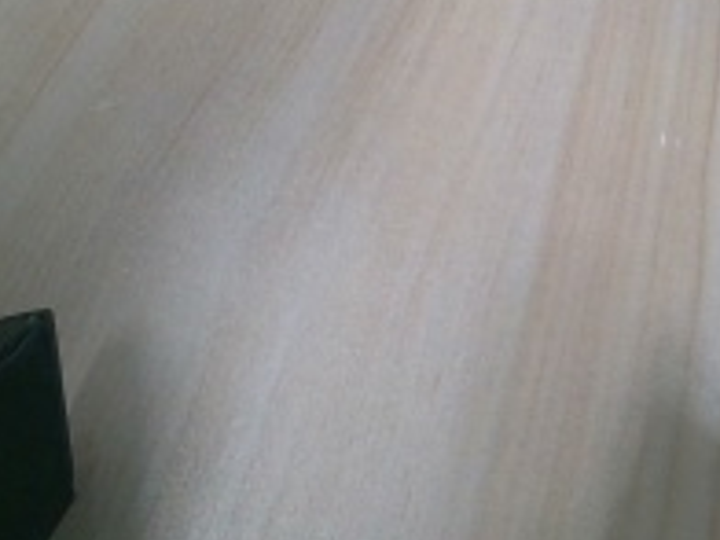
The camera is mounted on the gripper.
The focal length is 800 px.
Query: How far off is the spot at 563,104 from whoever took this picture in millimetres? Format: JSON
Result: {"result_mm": 131}
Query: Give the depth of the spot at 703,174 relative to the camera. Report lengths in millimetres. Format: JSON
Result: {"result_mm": 125}
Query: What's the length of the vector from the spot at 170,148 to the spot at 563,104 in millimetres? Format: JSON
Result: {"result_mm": 63}
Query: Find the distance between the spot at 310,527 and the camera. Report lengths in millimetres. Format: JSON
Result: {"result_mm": 97}
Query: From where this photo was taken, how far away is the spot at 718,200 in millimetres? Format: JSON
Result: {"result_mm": 123}
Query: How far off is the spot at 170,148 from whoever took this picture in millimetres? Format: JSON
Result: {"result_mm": 124}
